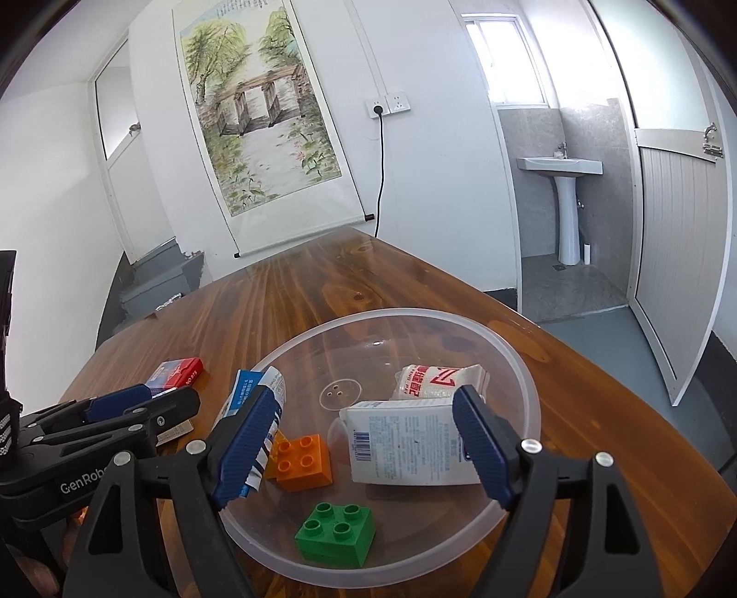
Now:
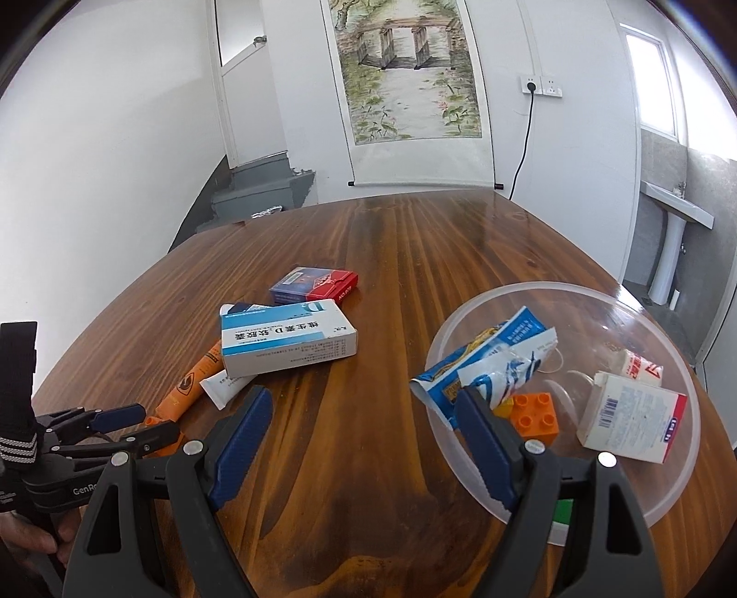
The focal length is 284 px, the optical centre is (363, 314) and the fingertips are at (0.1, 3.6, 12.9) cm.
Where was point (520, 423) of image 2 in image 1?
[279, 468]
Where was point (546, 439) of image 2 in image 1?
[311, 480]
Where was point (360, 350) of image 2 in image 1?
[196, 427]
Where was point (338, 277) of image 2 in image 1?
[184, 365]
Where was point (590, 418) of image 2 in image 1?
[350, 454]
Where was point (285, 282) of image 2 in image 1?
[152, 378]
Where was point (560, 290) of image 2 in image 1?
[362, 320]
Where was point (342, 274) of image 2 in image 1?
[188, 362]
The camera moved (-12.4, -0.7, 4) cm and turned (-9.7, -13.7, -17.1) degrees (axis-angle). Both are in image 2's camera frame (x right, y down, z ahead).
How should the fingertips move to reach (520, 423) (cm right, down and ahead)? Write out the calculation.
In image 1: (279, 468)
Lens distortion: too large to triangulate
Depth ≈ 13.4 cm
Right of the camera ≈ 8.9 cm
Down from the camera ≈ 6.2 cm
From the fingertips = (right, down, depth) - fingertips = (8.9, 6.2, 13.4) - (0.1, 3.6, 12.9) = (8.8, 2.6, 0.5) cm
Between the fingers? no
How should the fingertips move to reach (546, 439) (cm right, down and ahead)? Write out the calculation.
In image 1: (311, 480)
Lens distortion: too large to triangulate
Depth ≈ 12.9 cm
Right of the camera ≈ 10.7 cm
Down from the camera ≈ 7.3 cm
From the fingertips = (right, down, depth) - fingertips = (10.7, 7.3, 12.9) - (0.1, 3.6, 12.9) = (10.6, 3.7, 0.0) cm
Between the fingers? no
